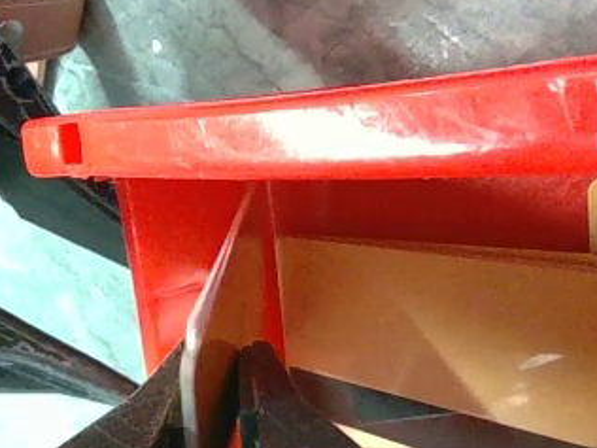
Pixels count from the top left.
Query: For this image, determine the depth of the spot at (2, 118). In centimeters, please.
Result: 18.4
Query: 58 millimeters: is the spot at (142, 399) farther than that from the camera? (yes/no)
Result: Yes.
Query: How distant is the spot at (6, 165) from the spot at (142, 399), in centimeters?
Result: 12.5
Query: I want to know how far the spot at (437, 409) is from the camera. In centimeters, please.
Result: 17.2
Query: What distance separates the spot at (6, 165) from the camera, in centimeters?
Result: 20.7
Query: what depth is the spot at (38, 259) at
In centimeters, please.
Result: 29.8
